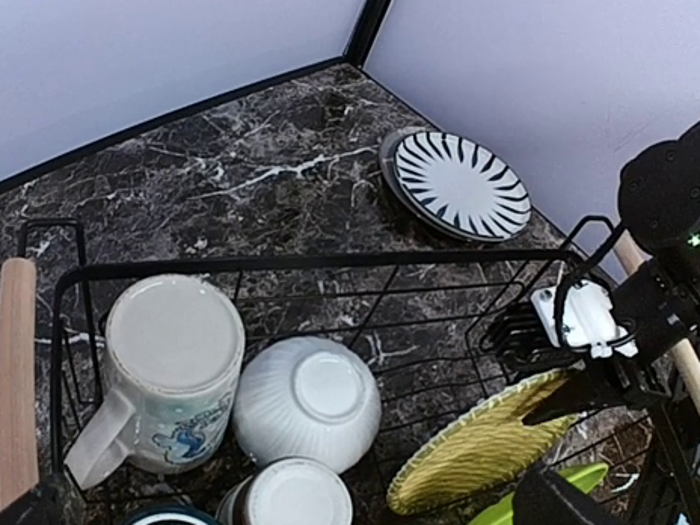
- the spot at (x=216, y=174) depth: 56.6 cm
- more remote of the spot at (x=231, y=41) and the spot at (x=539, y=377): The spot at (x=231, y=41)
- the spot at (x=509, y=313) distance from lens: 28.6 cm
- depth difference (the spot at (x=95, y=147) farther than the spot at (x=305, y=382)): 17.6 cm
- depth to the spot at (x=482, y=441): 38.4 cm
